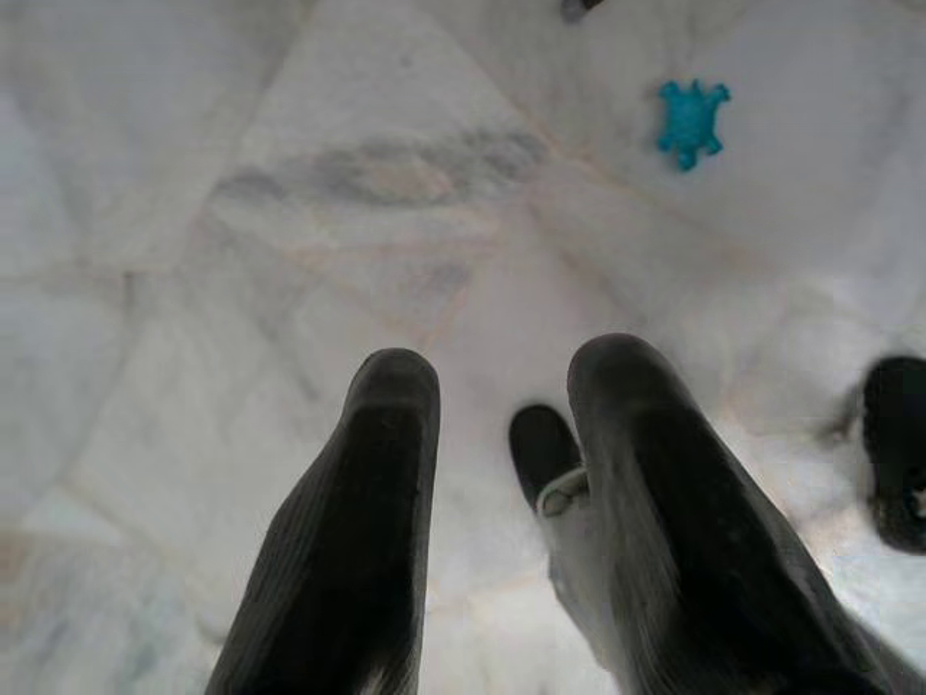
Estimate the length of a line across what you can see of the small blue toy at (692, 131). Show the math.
Actual size ≈ 8.8 cm
Edge pixels: (692, 167), (694, 80)
Apparent size = √((694 - 692)² + (167 - 80)²) = 87 px
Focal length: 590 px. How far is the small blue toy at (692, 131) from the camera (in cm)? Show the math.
Distance = focal length × actual size / apparent size = 590 × 8.8 / 87 = 59.7 cm
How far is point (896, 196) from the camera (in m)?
0.596
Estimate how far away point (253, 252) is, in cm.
66.9
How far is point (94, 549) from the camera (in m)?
0.695
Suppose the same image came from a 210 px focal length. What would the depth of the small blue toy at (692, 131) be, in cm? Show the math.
Distance = focal length × actual size / apparent size = 210 × 8.8 / 87 = 21.2 cm
